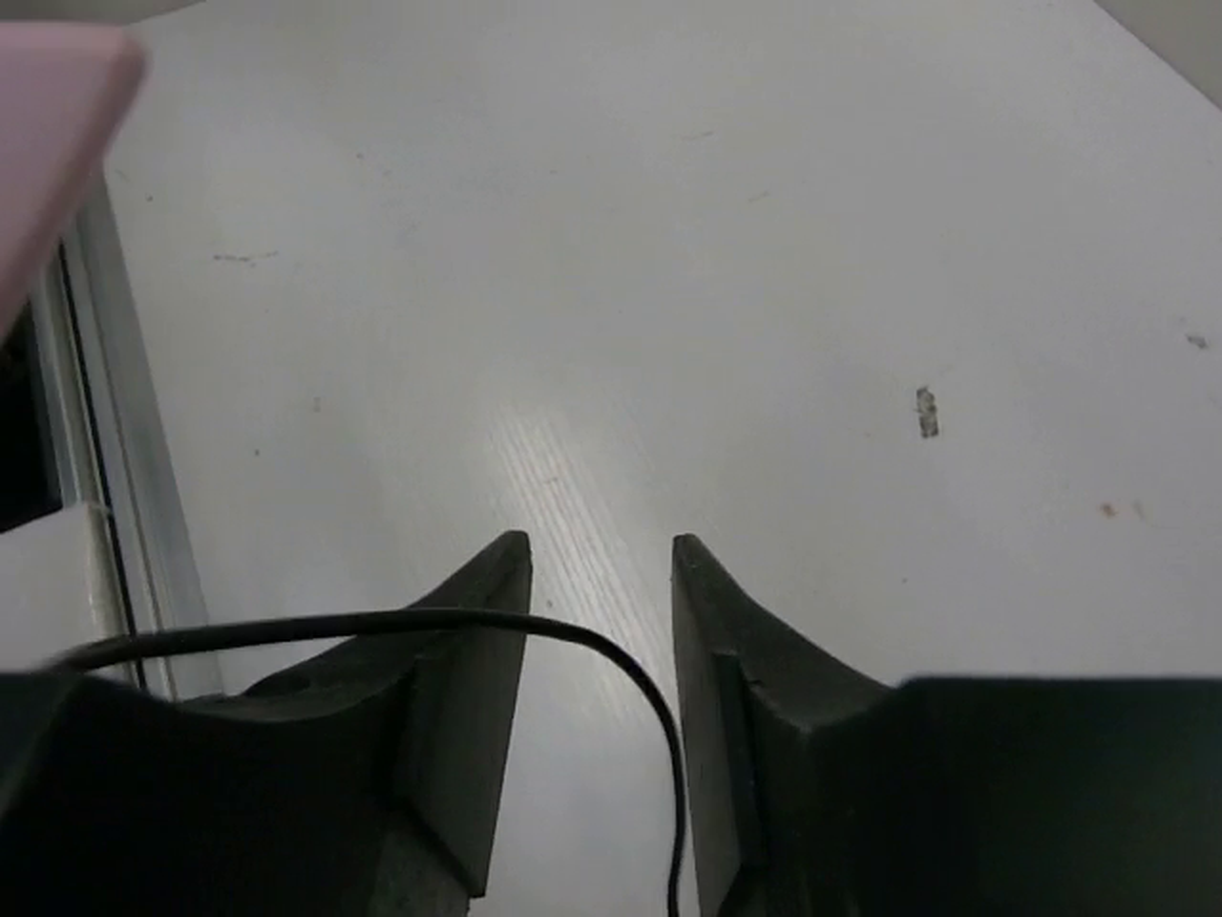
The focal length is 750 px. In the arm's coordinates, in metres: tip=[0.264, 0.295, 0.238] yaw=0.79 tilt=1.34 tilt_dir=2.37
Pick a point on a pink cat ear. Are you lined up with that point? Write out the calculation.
Pink cat ear: at (69, 77)
Going straight down, the gripper lands at: (628, 712)
Gap right in the image ≈ -0.040 m
Gap up in the image ≈ 0.008 m
Image right, in the arm's axes = (cos(yaw), sin(yaw)) = (cos(0.79), sin(0.79)) = (0.704, 0.710)
Image up, in the arm's axes = (-sin(yaw), cos(yaw)) = (-0.710, 0.704)
Move = gap right · image right + gap up · image up = -0.040 · (0.704, 0.710) + 0.008 · (-0.710, 0.704) = (-0.034, -0.023) m
Target = tip + move = (0.264, 0.295) + (-0.034, -0.023) = (0.230, 0.272) m
Length of the move = √((-0.034)² + (-0.023)²) = 0.041 m
Lined up (within 0.02 m)? 0.041 ≥ 0.02, so no
